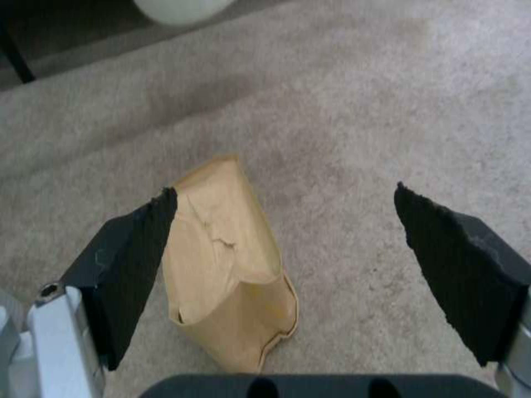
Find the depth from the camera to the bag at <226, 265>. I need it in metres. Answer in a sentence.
Seen from the camera, the bag at <226, 265> lies at a depth of 0.23 meters.
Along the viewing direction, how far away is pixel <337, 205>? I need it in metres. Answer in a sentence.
The picture puts pixel <337, 205> at a depth of 0.33 meters.
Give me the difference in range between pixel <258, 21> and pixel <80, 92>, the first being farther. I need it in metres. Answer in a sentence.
The distance from the camera to pixel <258, 21> exceeds that to pixel <80, 92> by 0.11 meters.
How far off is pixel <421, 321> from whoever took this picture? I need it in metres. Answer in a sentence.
The distance from the camera to pixel <421, 321> is 0.24 meters.
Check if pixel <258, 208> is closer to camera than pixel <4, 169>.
yes
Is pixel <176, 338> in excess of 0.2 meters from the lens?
yes
